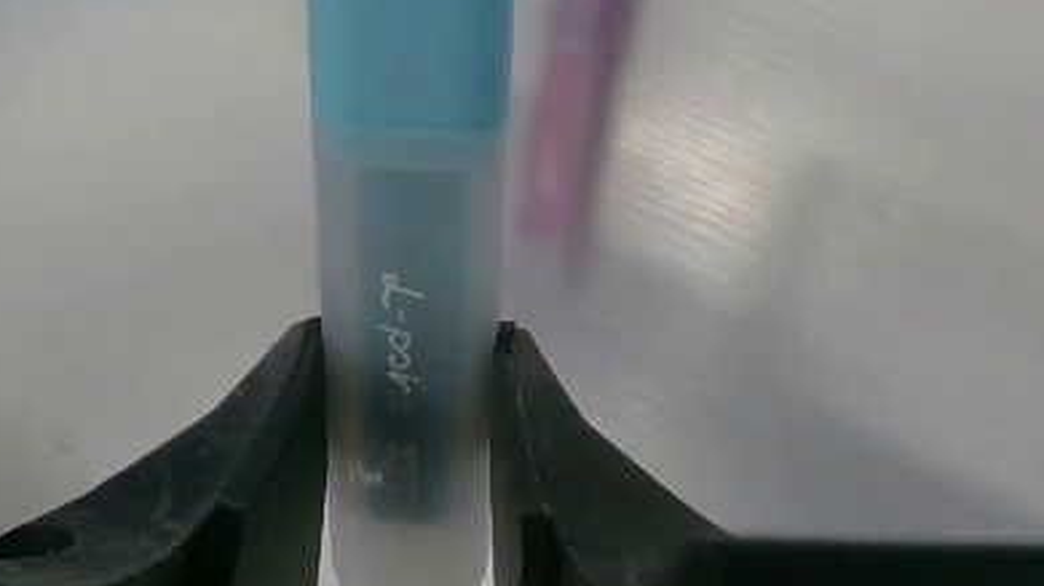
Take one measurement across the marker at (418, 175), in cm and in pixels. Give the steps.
True size: about 2.3 cm
Opposite edges: (317, 175), (501, 175)
Apparent size = 501 - 317 = 184 px
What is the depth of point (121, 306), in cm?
37.3
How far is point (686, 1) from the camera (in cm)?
30.3
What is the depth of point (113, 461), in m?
0.370
